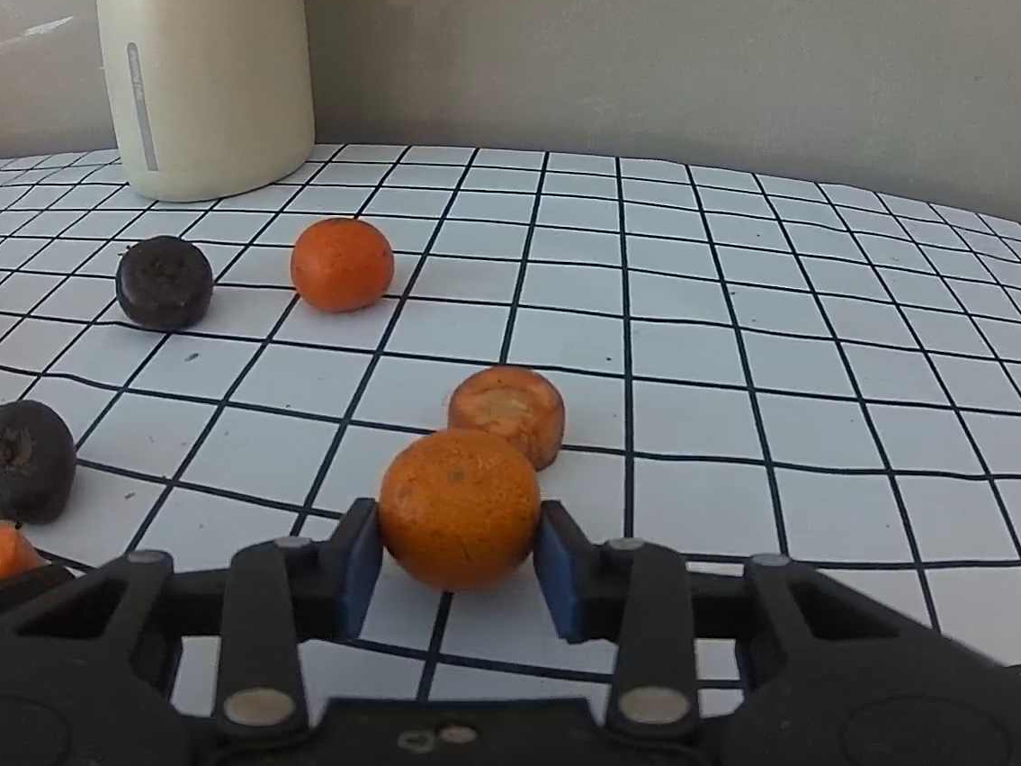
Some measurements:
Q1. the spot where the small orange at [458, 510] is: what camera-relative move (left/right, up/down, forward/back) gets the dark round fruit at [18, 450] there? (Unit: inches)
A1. 5.4 to the right, 0.0 down and 1.8 back

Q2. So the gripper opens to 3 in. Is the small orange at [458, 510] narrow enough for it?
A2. yep

